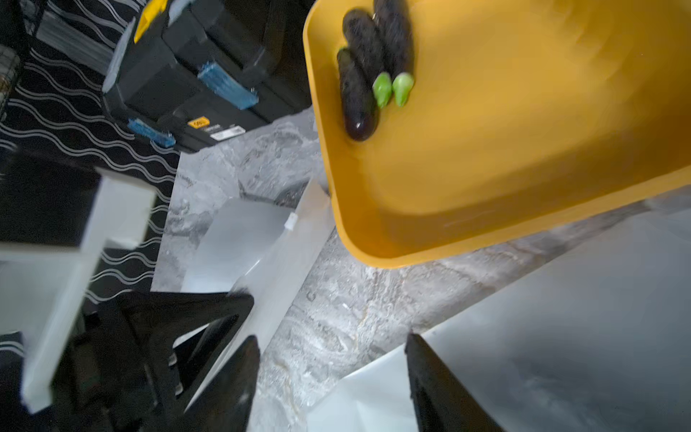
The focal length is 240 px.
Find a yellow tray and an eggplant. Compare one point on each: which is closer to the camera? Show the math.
Yellow tray: at (541, 129), depth ≈ 21.1 cm
Eggplant: at (361, 113), depth ≈ 28.4 cm
Compare the depths: 21.1 < 28.4
Closer to the camera: yellow tray
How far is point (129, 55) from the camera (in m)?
0.39
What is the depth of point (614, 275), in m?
0.17
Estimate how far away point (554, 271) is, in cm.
19.1
